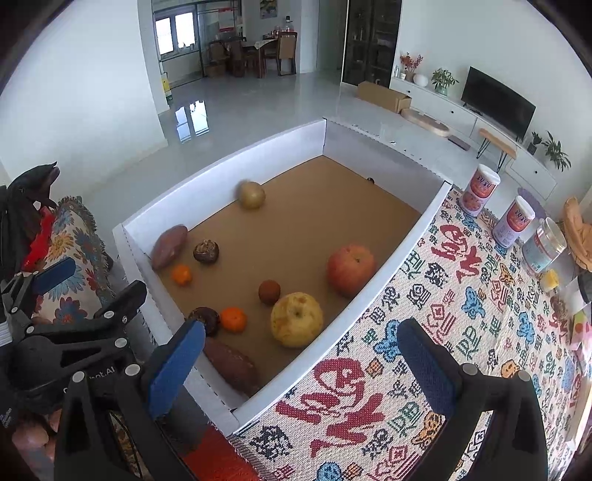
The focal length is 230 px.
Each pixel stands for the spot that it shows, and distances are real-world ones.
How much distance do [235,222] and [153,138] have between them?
5.741 feet

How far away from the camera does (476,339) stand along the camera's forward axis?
26.5 cm

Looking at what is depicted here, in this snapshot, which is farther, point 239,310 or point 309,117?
point 309,117

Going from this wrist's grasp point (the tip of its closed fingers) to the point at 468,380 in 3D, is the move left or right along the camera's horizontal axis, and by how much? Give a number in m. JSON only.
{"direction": "right", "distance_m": 0.060}

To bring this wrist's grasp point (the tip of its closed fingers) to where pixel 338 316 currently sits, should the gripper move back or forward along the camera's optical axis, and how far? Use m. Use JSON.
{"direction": "forward", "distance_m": 0.069}

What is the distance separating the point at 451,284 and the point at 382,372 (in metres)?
0.20

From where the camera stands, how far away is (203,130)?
5.641ft

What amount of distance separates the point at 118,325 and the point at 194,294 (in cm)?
21.4

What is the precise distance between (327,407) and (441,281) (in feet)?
0.87

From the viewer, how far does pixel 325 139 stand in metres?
0.47

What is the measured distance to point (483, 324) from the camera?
0.28 m

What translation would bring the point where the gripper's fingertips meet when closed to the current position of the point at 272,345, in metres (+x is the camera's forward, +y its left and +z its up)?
(0.139, 0.034, -0.077)

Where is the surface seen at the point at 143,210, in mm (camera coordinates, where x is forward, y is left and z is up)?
(272, 228, 64)

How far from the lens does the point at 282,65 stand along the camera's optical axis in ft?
9.76

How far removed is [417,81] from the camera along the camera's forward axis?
1.84 m

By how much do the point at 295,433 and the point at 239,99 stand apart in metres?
3.02

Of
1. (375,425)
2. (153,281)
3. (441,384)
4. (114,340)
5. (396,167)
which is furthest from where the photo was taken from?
(396,167)

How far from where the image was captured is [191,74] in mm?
3267

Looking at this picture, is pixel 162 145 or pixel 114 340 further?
pixel 162 145

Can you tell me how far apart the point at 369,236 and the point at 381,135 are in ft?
5.89

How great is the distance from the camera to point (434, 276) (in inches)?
13.01

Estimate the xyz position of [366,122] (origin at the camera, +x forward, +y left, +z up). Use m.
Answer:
(1.867, -0.649, 1.274)

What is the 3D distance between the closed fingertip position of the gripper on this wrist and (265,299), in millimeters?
165

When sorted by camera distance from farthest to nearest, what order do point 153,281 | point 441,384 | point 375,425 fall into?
point 153,281 > point 375,425 > point 441,384

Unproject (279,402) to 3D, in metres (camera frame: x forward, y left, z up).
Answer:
(0.232, 0.023, -0.177)

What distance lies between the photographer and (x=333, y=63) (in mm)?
3219

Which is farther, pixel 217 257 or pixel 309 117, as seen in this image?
pixel 309 117
